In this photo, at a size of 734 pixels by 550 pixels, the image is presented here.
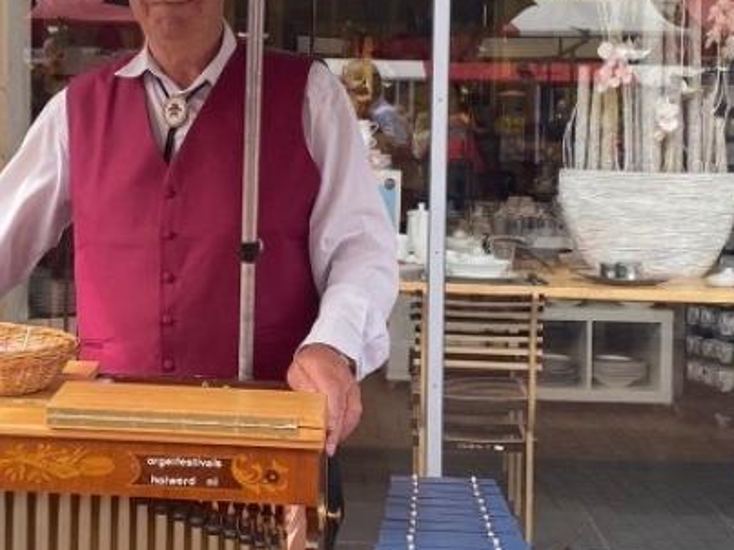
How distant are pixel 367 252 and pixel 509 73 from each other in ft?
10.4

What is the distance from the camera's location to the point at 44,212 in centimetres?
369

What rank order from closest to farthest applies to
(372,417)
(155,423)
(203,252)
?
(155,423), (203,252), (372,417)

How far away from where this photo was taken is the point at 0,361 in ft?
9.28

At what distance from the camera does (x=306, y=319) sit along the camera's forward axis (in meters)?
3.60

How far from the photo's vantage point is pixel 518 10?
6595 mm

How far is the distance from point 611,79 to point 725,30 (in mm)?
447

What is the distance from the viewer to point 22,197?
365 centimetres

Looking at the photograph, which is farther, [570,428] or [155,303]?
[570,428]

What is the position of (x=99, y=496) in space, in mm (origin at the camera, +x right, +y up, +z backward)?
(-385, -318, -2693)

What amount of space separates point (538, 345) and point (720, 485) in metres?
0.83

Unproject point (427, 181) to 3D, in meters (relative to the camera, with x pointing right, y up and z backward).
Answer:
(0.20, 0.32, -6.47)

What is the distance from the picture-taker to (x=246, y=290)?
333 cm

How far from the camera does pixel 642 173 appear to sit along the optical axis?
664cm

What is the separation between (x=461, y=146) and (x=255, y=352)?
3.06m

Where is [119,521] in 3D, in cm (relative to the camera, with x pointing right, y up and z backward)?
(-36, -36, -270)

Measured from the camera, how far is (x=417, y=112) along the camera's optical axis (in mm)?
6499

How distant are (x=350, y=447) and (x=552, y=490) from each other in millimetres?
1523

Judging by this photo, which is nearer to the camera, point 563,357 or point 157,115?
point 157,115

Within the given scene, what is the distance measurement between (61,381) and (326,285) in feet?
2.41

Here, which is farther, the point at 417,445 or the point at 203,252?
the point at 417,445

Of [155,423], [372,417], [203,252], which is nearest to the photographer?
[155,423]

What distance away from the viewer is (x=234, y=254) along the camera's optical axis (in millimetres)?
3492
